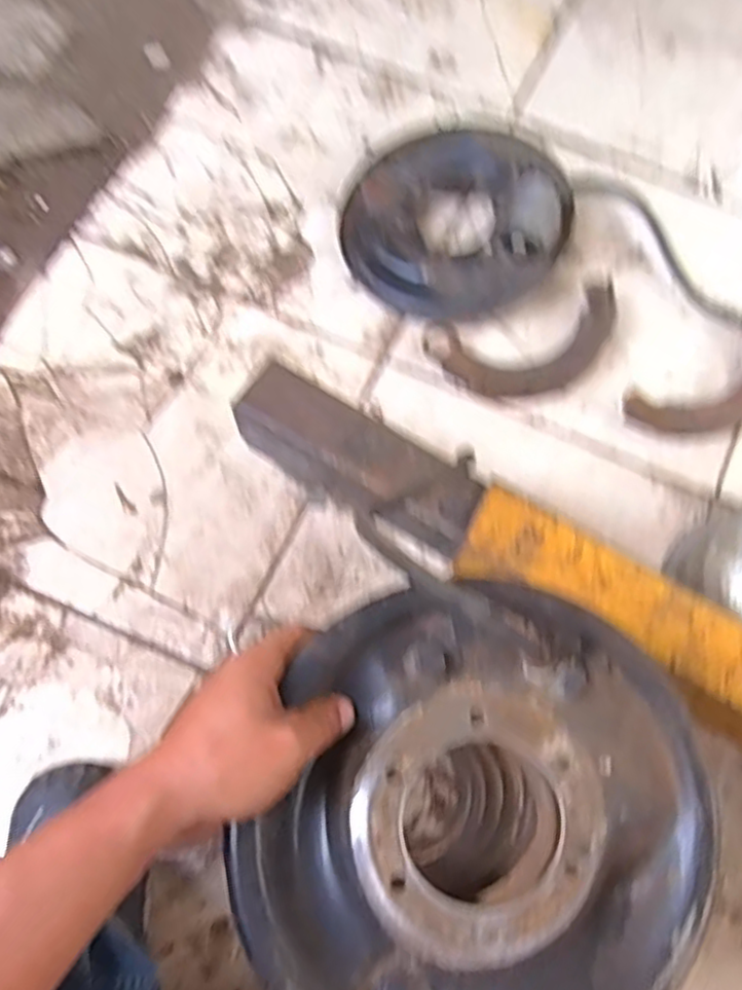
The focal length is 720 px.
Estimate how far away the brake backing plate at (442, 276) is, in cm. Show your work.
Opposite edges: (338, 225), (573, 225)
Actual size ≈ 27.8 cm
Size in the image = 573 - 338 = 235 px
Depth = focal length · actual size / size in the image = 720 · 27.8 / 235 = 85.2 cm
